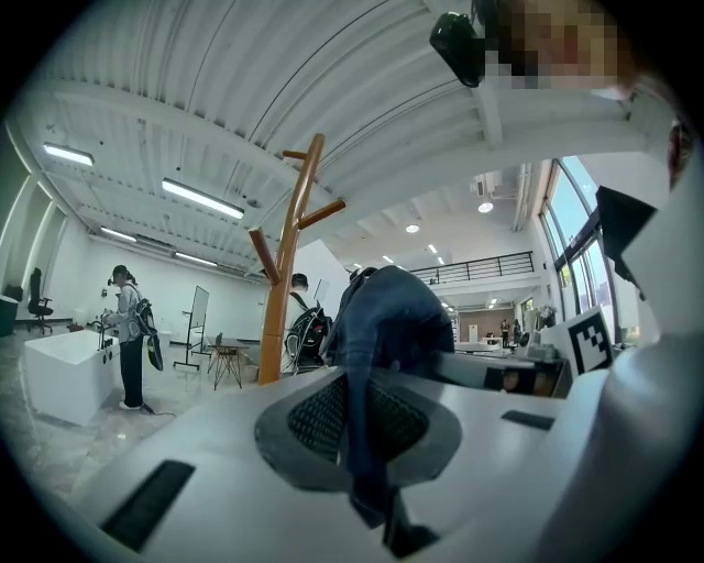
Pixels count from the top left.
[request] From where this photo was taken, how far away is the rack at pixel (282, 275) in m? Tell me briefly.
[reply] The depth is 0.24 m.
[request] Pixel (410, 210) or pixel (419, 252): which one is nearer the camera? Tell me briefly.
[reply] Should be pixel (410, 210).
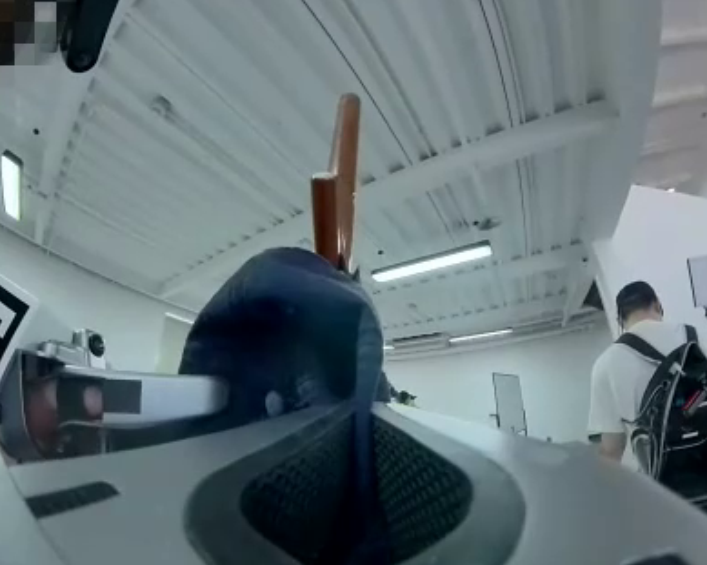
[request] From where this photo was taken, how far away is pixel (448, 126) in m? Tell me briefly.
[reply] The depth is 1.62 m.
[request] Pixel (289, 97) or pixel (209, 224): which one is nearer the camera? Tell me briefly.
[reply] Should be pixel (289, 97).
